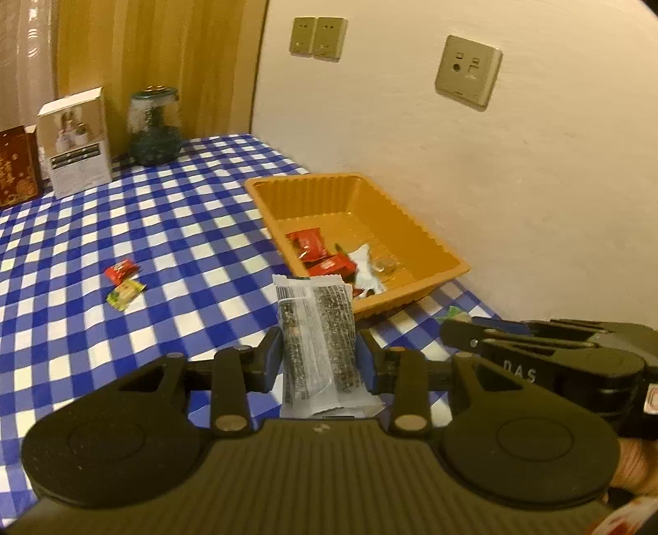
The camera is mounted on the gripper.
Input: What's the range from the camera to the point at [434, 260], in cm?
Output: 39.4 centimetres
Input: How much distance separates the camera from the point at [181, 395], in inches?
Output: 3.0 inches
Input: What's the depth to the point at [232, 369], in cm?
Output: 8.5 centimetres
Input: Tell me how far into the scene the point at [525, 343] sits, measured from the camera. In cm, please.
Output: 12.4 centimetres
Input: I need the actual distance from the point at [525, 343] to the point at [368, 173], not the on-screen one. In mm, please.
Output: 446 millimetres
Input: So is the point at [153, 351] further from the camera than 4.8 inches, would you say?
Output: yes
